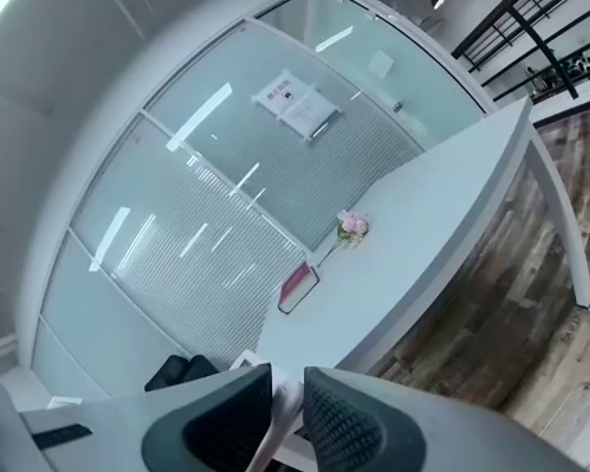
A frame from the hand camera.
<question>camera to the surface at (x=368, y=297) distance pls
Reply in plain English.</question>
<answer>The camera sees the surface at (x=368, y=297) at a depth of 0.37 m.</answer>
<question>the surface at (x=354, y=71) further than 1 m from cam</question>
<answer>Yes</answer>
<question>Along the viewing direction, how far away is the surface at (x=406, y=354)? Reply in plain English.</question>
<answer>The camera depth at the surface at (x=406, y=354) is 1.04 m.</answer>
